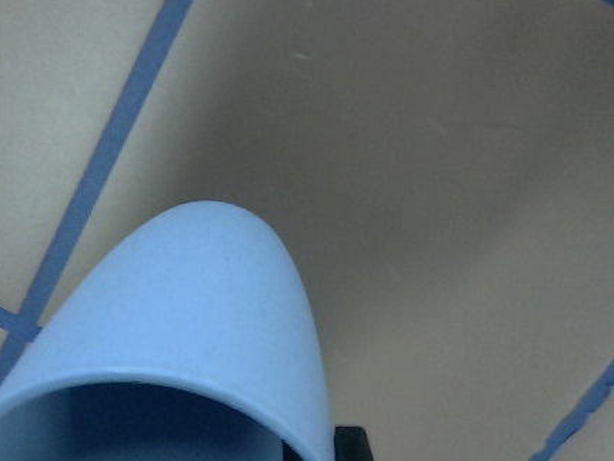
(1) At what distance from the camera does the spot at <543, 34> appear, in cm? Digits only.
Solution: 25.4
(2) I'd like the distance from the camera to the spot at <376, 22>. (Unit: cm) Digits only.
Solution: 25.2
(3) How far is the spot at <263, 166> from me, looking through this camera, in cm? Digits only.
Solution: 27.0
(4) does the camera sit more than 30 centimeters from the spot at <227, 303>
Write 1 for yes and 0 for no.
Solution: 0
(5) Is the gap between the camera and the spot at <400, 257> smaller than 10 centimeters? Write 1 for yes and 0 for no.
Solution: 0
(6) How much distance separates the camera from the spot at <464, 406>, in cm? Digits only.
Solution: 30.6
